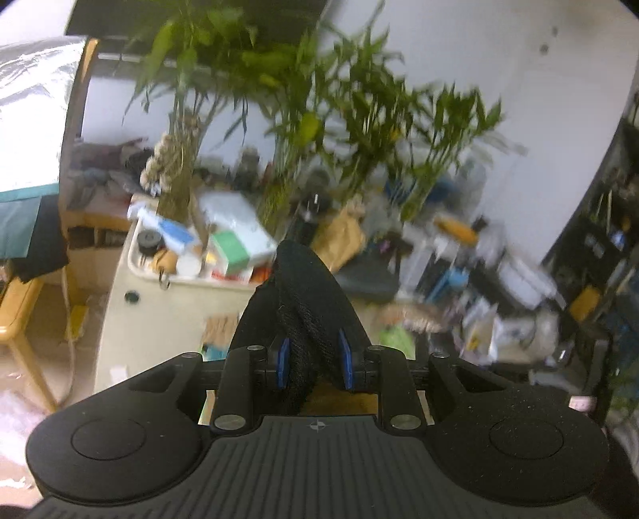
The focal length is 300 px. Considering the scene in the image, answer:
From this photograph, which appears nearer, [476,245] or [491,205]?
[476,245]

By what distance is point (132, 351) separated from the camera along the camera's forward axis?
417 mm

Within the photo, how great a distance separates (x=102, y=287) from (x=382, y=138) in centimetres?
106.7

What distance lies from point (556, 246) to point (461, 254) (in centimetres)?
61.2

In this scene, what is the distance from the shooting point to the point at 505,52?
955 mm

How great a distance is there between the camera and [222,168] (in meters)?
1.051

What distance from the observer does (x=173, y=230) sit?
24.88 inches

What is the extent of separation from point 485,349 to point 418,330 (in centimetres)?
20.4

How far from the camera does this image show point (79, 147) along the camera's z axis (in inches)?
30.09

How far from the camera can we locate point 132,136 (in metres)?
0.936

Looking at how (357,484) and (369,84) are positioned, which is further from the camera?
(369,84)

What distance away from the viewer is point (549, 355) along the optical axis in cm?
86.9

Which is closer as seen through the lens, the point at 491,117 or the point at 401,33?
the point at 491,117

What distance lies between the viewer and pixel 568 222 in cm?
98.8

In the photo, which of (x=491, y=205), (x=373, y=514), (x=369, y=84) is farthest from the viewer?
(x=491, y=205)

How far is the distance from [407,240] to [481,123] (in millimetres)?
431

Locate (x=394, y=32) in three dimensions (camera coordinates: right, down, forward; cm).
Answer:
(30.9, -93.4, 88.0)

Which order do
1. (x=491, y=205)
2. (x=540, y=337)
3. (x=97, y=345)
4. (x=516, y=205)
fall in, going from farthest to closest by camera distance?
1. (x=491, y=205)
2. (x=516, y=205)
3. (x=540, y=337)
4. (x=97, y=345)

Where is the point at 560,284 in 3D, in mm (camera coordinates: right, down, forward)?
(1151, 87, 1044)

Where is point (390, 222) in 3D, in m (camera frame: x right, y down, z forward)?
(0.237, -0.140, 0.932)

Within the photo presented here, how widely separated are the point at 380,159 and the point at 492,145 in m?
1.061

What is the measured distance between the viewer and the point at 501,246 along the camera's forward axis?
38.63 inches

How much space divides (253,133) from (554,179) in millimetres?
1405
